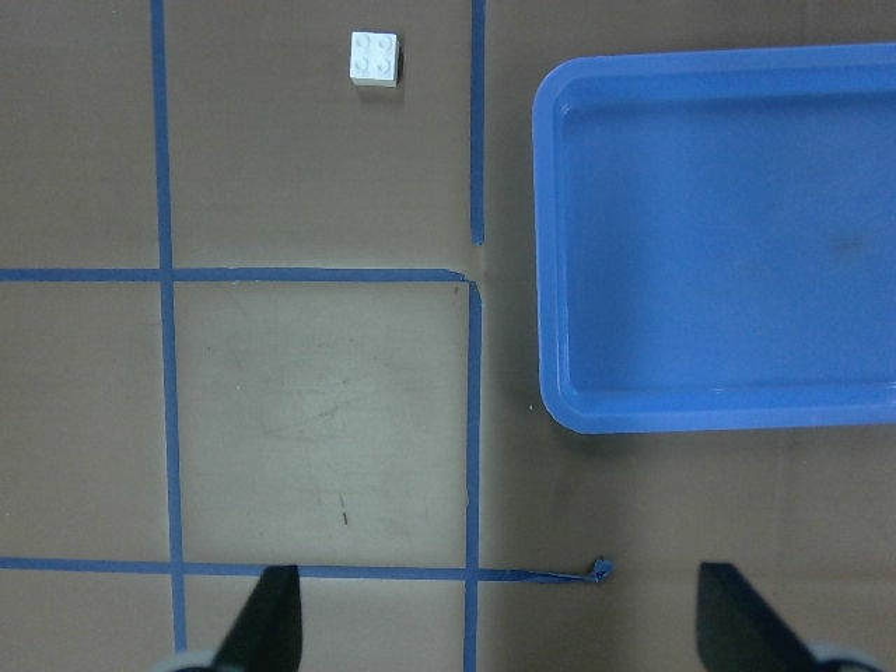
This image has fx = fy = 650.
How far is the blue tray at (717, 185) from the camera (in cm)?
45.4
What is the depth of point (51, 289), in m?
0.51
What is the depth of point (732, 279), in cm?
48.7
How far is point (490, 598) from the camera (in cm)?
52.2
